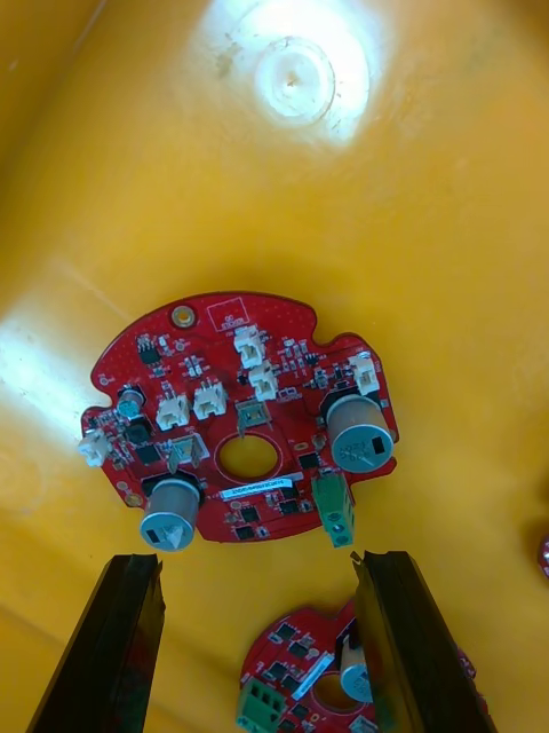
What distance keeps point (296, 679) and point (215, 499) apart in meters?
0.087

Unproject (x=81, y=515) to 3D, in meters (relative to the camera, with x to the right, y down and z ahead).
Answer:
(-0.064, 0.057, 0.158)

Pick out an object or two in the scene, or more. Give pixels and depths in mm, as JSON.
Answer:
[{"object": "circuit board", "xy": [241, 430], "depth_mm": 130}]

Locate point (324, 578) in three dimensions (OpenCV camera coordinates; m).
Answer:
(0.022, 0.081, 0.162)

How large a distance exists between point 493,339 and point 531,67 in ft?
0.227

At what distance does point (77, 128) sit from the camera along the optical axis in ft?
0.385

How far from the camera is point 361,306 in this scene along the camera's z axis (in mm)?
129

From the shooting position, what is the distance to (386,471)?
0.462 ft

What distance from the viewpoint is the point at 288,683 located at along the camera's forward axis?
0.567 feet

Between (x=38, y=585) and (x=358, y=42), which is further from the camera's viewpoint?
(x=38, y=585)

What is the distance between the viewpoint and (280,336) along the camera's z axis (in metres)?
0.120

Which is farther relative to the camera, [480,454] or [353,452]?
[480,454]

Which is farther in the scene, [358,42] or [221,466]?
[221,466]

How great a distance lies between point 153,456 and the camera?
138mm

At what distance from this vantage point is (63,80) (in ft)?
0.371

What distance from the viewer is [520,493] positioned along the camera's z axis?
14.5cm

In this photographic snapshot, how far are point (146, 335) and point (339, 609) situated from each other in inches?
4.92

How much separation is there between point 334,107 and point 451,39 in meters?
0.031
